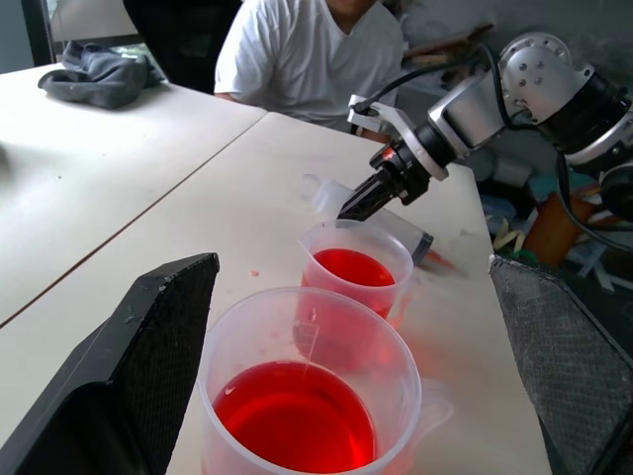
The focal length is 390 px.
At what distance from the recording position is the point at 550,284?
0.075 metres

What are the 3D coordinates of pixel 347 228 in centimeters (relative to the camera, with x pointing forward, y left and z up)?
(30.1, -2.4, 1.1)

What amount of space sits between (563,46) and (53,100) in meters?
0.626

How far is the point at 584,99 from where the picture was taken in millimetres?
308

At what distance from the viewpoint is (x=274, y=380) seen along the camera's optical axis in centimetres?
22.2

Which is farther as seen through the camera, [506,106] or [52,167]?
[52,167]

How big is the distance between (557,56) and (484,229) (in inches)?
10.08

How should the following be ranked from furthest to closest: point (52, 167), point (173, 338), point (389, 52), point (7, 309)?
point (389, 52) → point (52, 167) → point (7, 309) → point (173, 338)

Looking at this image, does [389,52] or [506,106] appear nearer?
[506,106]

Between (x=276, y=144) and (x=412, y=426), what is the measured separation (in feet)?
1.677

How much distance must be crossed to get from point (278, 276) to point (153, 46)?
94.9 cm

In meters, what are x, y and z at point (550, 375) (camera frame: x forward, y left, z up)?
(0.075, -0.045, -0.026)

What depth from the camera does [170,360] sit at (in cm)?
7.2

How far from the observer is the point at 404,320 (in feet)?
1.145

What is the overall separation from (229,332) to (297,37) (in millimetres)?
881

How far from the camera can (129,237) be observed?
356mm

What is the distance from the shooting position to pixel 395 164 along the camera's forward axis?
36.4 cm

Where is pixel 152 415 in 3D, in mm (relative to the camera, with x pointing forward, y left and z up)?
(65, 28, -29)

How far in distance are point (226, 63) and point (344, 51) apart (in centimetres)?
28.9

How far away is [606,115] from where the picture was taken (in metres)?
0.309

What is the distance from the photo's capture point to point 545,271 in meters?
0.078

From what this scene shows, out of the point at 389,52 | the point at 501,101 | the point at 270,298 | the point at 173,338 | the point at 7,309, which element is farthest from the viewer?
the point at 389,52

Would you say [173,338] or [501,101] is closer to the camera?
[173,338]
